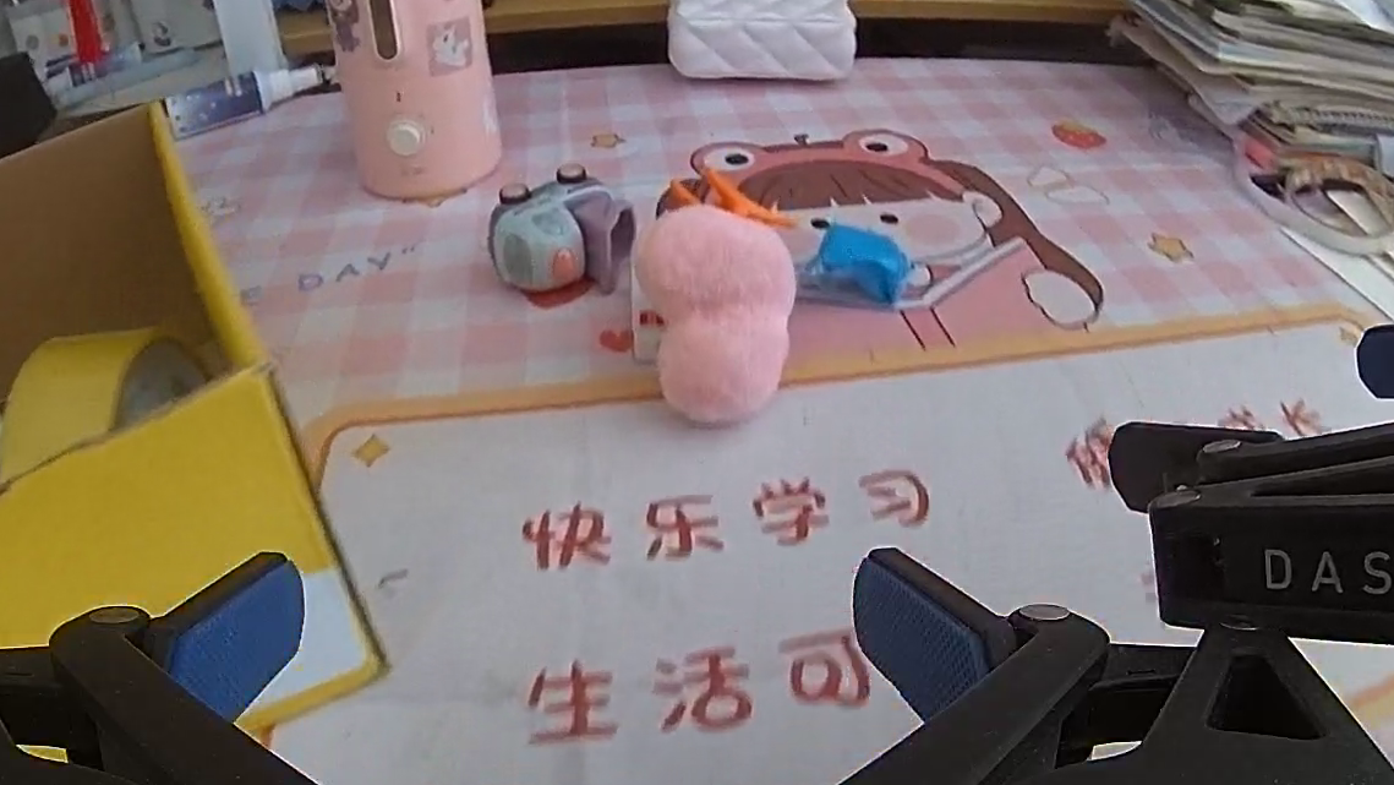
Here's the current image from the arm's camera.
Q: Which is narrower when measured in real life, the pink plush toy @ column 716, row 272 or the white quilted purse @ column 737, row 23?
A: The pink plush toy
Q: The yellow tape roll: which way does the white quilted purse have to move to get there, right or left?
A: Left
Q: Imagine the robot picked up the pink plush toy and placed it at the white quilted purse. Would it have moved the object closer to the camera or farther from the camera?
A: Farther
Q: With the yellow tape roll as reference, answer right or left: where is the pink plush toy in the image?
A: Right
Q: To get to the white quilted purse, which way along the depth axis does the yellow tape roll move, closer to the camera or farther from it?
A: Farther
